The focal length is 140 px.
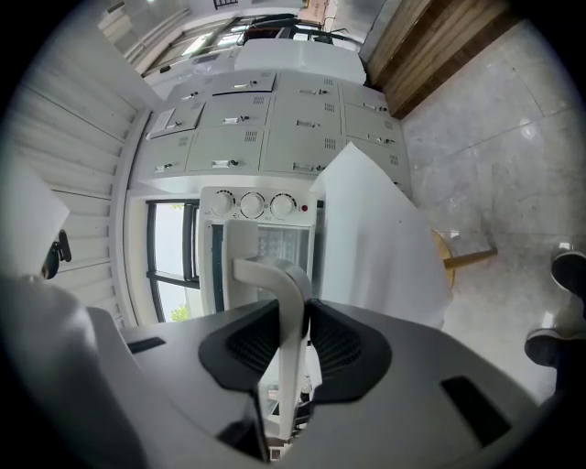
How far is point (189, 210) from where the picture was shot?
130.3 centimetres

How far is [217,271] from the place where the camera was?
0.922ft

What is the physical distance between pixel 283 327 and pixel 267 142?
2.680 feet

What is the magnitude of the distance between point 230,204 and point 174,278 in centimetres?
173.6

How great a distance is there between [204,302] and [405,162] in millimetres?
1251

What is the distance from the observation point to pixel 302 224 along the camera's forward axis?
0.931 ft

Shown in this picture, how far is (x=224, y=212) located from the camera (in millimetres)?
261

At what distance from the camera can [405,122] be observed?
69.5cm

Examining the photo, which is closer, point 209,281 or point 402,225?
point 402,225

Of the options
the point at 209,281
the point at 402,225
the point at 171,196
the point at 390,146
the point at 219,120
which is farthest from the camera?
the point at 171,196

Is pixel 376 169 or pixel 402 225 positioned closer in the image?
pixel 402 225

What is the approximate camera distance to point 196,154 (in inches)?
24.79

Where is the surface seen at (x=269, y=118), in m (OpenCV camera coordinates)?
(-0.155, -0.664, 0.657)

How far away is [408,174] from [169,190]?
184.6 cm

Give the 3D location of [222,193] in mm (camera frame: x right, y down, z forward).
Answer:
(-148, -80, 254)

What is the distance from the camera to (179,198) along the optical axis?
1.230 metres

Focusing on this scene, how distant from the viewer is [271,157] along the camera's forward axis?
66.8 cm

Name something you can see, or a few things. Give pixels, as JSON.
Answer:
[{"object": "door handle", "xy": [276, 270]}]
